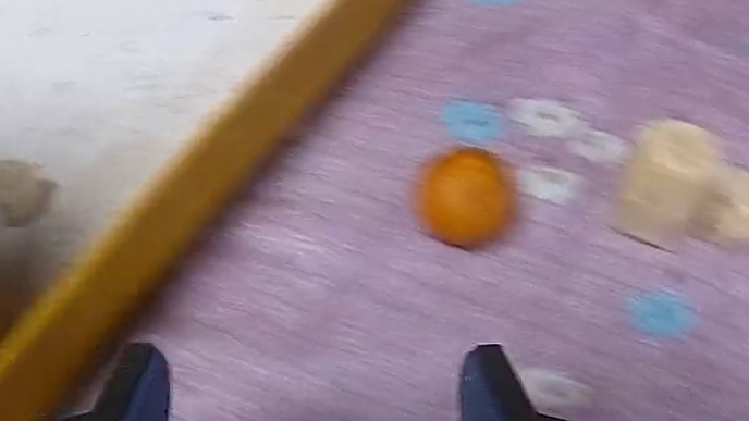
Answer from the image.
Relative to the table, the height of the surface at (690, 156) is 30 millimetres.
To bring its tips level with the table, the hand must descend 56 millimetres.
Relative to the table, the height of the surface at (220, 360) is 0 millimetres.
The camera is 179 millimetres above the table.
